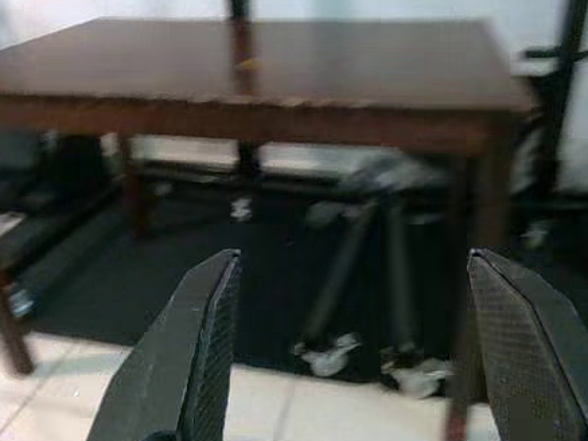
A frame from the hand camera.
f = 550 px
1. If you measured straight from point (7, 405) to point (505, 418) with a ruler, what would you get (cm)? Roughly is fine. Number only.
120
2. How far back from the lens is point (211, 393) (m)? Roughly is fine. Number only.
0.08
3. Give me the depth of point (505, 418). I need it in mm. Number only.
96
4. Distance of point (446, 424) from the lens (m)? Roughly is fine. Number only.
0.94
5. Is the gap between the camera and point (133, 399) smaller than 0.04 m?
No.
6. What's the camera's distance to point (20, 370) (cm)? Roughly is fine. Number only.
112
